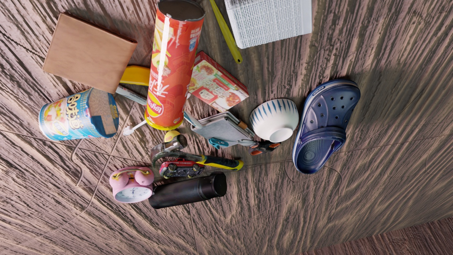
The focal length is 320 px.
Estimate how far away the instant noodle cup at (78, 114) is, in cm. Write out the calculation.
Edge pixels: (38, 117), (118, 113)
Actual span across the view ≈ 14.6 cm
Apparent span = √((118 - 38)² + (117 - 113)²) = 80 px
Depth = focal length · actual span / apparent span = 320 · 14.6 / 80 = 58.4 cm
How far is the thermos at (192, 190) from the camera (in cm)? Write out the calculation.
Edge pixels: (148, 200), (226, 182)
Actual span across the view ≈ 22.5 cm
Apparent span = √((226 - 148)² + (200 - 182)²) = 80 px
Depth = focal length · actual span / apparent span = 320 · 22.5 / 80 = 90.0 cm
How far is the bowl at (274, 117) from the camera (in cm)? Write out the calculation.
Edge pixels: (249, 120), (298, 120)
Actual span across the view ≈ 11.7 cm
Apparent span = 298 - 249 = 49 px
Depth = focal length · actual span / apparent span = 320 · 11.7 / 49 = 76.4 cm
